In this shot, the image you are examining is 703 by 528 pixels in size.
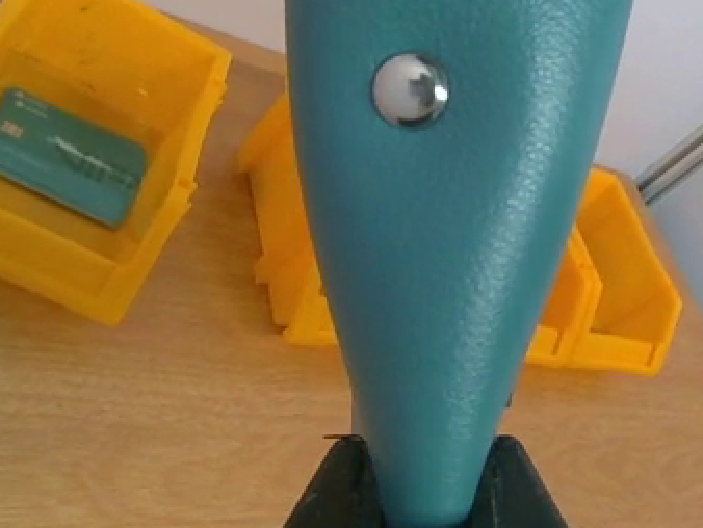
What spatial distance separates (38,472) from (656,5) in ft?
2.09

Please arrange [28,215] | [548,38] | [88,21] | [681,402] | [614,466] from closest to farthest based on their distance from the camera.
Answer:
[548,38] < [28,215] < [88,21] < [614,466] < [681,402]

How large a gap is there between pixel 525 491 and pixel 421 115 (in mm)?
37

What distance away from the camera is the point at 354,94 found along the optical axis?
0.07 m

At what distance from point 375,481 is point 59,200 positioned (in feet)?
1.35

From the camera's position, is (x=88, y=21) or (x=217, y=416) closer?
(x=217, y=416)

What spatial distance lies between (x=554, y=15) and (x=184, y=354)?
1.349 ft

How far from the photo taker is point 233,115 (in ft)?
1.95

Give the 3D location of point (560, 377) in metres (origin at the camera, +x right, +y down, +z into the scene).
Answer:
(0.166, 0.089, 0.643)

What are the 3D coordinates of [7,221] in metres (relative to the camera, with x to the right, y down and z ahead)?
(-0.157, -0.020, 0.386)

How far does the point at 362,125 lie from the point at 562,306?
553 millimetres

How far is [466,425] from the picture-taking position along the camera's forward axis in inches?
3.07

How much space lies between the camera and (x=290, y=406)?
47.7cm

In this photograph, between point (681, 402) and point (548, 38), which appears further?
point (681, 402)

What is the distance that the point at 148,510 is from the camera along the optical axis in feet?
1.31

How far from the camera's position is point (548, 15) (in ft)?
0.22

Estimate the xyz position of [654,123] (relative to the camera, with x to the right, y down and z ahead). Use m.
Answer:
(0.341, -0.157, 0.883)

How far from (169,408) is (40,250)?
0.10 metres

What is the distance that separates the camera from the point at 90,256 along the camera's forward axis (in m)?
0.40

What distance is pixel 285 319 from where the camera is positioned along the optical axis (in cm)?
48.0

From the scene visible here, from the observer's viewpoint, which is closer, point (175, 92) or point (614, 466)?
point (175, 92)

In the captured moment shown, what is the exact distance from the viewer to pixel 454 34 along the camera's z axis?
6.7cm

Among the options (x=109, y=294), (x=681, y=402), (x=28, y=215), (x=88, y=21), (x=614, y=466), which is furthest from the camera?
(x=681, y=402)
